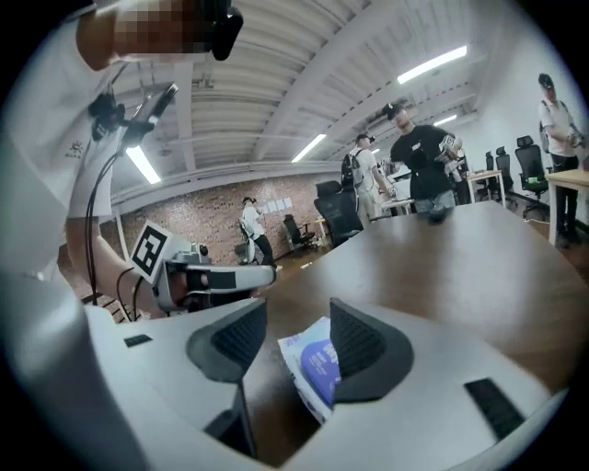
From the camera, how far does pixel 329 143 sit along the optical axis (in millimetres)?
3632

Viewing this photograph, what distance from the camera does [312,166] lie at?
4746 millimetres

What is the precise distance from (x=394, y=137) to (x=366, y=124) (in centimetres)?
178.7

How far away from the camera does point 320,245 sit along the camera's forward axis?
4040mm

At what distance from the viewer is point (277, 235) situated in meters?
4.044

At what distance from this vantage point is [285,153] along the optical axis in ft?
13.073

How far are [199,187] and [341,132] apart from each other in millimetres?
3843

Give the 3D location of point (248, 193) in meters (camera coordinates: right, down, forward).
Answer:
(-1.295, -1.045, 3.696)

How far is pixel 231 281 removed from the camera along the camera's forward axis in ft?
0.476

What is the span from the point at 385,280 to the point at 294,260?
10.574 feet

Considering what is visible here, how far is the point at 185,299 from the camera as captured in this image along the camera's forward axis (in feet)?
0.452

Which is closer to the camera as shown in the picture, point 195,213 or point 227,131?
point 227,131

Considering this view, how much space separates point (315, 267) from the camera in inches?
21.19

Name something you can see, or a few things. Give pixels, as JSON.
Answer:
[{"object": "pack", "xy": [309, 362]}]

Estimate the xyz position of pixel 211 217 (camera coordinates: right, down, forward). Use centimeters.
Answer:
(-207.1, -33.4, 311.2)

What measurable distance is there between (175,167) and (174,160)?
326 millimetres

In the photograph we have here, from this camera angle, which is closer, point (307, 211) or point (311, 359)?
point (311, 359)

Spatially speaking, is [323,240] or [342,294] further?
[323,240]
